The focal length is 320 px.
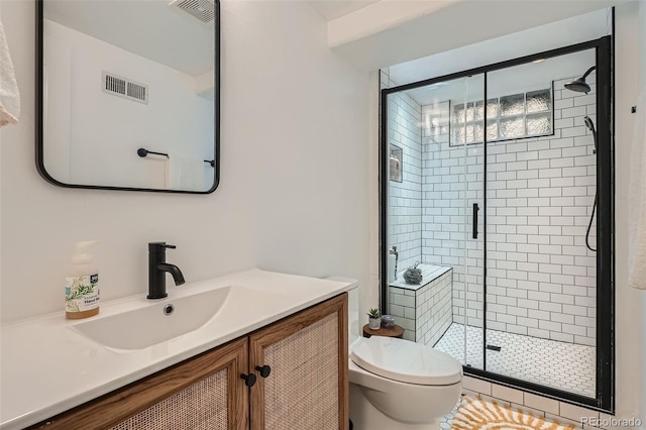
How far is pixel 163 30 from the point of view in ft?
3.71

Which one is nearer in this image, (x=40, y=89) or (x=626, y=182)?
(x=40, y=89)

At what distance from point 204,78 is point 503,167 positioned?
2.56m

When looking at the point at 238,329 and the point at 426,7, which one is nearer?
the point at 238,329

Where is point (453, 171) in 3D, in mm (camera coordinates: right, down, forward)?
(1094, -368, 2703)

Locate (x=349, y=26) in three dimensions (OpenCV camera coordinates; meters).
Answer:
(0.16, -1.10, 1.88)

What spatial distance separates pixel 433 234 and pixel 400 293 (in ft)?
2.22

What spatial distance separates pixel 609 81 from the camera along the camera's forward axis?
1740 millimetres

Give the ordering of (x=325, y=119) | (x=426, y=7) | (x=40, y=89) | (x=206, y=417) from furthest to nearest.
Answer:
(x=325, y=119) > (x=426, y=7) > (x=40, y=89) > (x=206, y=417)

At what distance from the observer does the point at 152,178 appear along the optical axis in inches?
42.1

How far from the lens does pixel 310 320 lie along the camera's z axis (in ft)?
3.13

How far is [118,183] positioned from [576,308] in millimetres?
3114

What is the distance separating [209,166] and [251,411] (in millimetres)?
850

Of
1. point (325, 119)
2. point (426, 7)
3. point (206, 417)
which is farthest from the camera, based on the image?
point (325, 119)

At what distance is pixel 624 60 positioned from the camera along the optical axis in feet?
5.55

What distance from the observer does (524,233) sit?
2.73m

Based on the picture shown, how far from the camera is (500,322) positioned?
8.90 ft

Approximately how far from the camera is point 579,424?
5.86ft

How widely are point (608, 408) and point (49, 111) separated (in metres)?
2.76

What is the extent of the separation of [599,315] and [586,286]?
796 millimetres

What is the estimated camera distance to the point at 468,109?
2.55m

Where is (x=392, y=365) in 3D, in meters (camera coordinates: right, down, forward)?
(0.32, 0.69, 1.47)

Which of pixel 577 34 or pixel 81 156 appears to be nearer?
pixel 81 156
